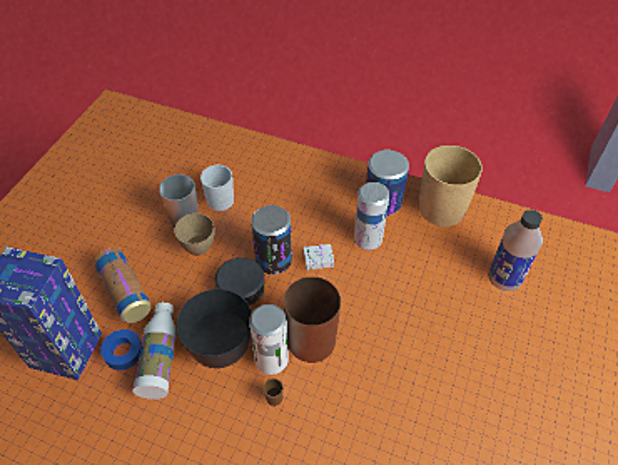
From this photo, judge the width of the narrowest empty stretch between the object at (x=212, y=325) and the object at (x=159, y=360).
1 centimeter
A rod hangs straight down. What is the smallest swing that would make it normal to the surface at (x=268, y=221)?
1°
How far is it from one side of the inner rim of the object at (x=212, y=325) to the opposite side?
12 centimeters
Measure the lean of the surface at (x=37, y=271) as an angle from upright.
90°
